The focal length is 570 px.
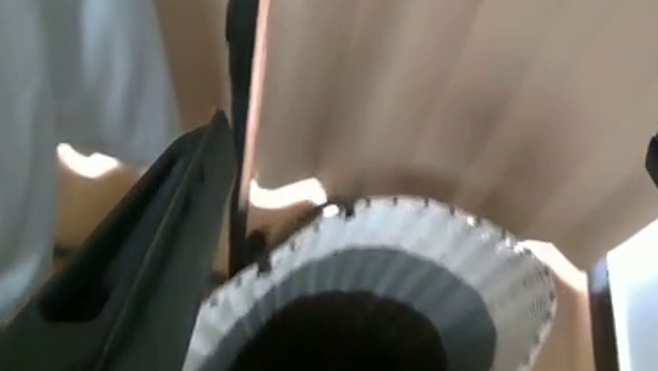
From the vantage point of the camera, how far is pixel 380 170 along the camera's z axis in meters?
1.182

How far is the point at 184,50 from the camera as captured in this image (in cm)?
89.4

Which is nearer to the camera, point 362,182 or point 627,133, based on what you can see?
point 627,133

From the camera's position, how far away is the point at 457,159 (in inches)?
43.38

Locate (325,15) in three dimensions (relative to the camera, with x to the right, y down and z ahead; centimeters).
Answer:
(-0.3, -23.8, 79.8)

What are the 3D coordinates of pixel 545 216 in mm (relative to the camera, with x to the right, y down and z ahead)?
(489, 70, 1243)

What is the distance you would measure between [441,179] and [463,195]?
8.1 cm

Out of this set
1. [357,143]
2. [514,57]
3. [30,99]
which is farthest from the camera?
[357,143]

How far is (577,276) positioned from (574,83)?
58.5 centimetres

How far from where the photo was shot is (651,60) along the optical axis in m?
0.791

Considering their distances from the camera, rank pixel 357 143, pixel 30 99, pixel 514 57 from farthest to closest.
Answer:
pixel 357 143 → pixel 514 57 → pixel 30 99

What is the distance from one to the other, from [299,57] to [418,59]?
0.184 m

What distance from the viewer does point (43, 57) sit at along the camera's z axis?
61.1cm

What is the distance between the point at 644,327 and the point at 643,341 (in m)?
0.028

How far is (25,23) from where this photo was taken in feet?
1.850

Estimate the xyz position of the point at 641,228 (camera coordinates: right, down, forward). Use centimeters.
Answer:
(63.2, 8.9, 109.1)

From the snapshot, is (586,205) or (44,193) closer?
(44,193)

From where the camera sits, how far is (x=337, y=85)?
3.107 feet

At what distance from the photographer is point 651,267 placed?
105.8 centimetres

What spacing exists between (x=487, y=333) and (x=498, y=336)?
1.10 inches

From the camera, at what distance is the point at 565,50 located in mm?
803

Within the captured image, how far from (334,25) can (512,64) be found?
0.908ft

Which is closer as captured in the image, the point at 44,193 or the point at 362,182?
the point at 44,193
